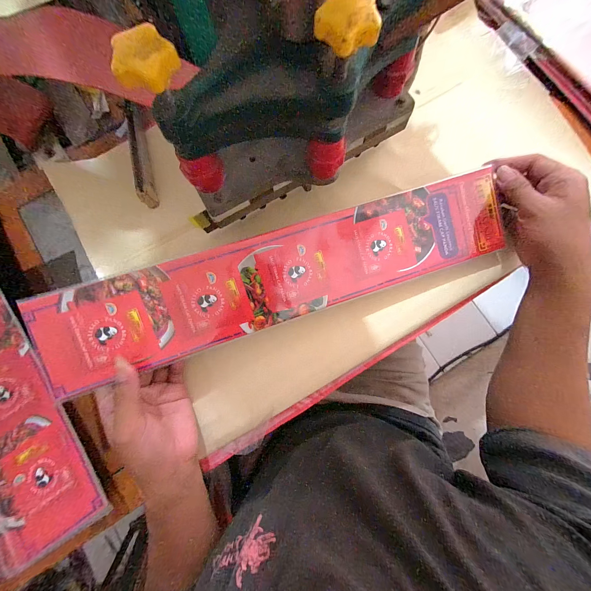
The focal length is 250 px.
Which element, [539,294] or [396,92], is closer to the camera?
[396,92]

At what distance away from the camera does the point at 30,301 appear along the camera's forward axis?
9.85 inches

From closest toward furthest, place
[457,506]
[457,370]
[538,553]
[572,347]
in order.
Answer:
[538,553] < [457,506] < [572,347] < [457,370]

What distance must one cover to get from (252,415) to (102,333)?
0.642ft

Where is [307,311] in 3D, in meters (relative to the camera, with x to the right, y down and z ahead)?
(0.014, 0.020, 0.305)

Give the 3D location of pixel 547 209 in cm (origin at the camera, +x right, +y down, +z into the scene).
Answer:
(28.0, -9.6, 28.1)

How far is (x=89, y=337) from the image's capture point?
0.859 ft

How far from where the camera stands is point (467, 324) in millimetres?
1037

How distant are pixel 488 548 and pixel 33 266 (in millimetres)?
584

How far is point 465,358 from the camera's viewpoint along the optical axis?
105.4 cm

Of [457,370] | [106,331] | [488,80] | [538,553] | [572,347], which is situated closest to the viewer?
[538,553]

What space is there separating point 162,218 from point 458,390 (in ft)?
3.46

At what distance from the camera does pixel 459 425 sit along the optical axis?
763 millimetres

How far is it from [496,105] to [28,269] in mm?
729

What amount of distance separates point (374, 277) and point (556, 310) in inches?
8.46

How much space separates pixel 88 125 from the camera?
38.6 centimetres

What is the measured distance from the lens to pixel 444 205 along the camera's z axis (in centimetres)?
31.8

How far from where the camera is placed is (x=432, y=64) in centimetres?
38.7

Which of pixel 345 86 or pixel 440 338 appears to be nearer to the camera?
pixel 345 86

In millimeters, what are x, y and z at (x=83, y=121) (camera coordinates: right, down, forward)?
(-320, -263, 380)

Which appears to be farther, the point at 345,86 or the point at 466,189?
the point at 466,189

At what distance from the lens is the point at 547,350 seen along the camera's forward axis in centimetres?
30.9

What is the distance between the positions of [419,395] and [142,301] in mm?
496
